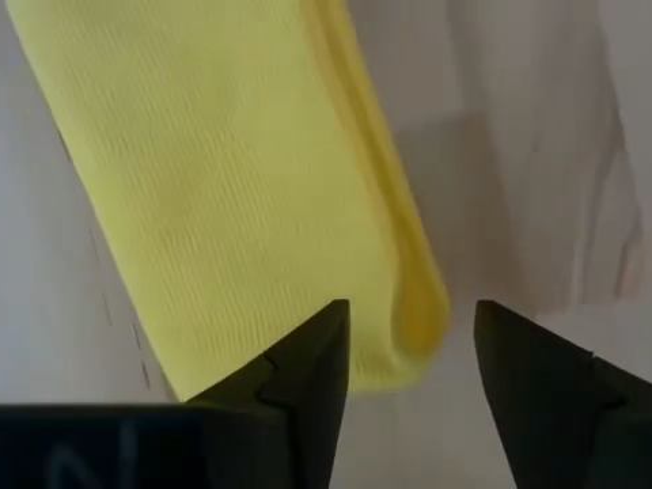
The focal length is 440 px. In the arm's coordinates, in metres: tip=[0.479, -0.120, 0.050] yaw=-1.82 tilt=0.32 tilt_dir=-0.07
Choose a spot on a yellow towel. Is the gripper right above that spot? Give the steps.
Yellow towel: at (216, 110)
Where the gripper would land: (417, 296)
Gap right in the picture: about -0.062 m
Gap up in the picture: about 0.061 m
Picture right, in the arm's axes = (cos(yaw), sin(yaw)) = (cos(-1.82), sin(-1.82)) = (-0.247, -0.969)
Picture up, in the arm's axes = (-sin(yaw), cos(yaw)) = (0.969, -0.247)
Move = gap right * picture right + gap up * picture up = -0.062 * (-0.247, -0.969) + 0.061 * (0.969, -0.247) = (0.074, 0.045) m
New position = tip + move = (0.479, -0.120) + (0.074, 0.045) = (0.553, -0.075) m
Length of the move = sqrt(0.074^2 + 0.045^2) = 0.087 m
Lined up (within 0.02 m)? 0.087 >= 0.02, so no
